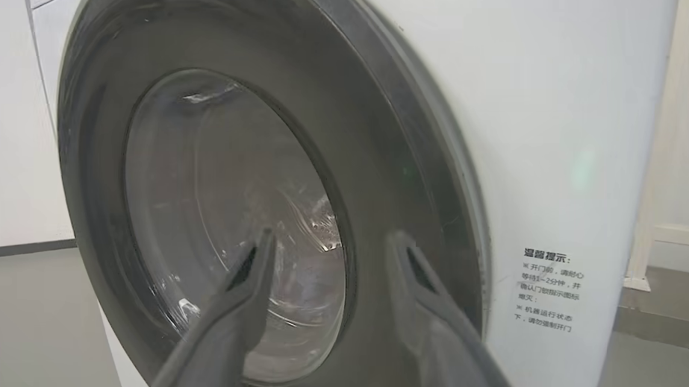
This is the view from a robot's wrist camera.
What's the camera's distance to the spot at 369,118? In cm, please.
17.9 cm
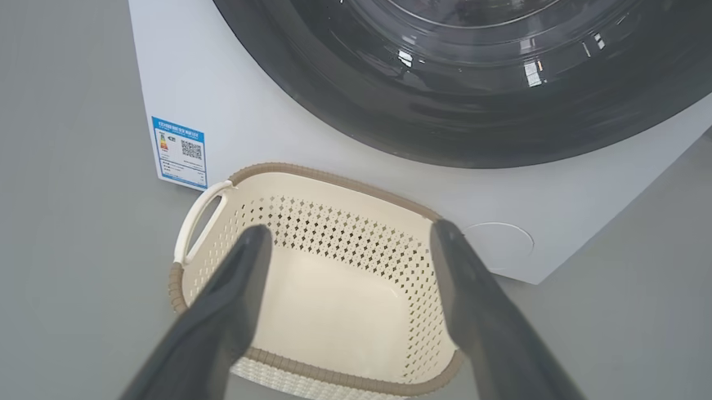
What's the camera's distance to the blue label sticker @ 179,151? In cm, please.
49.1 cm
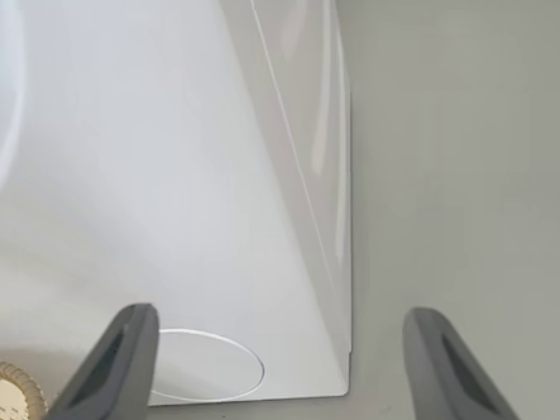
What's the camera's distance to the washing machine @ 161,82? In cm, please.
25.7 cm
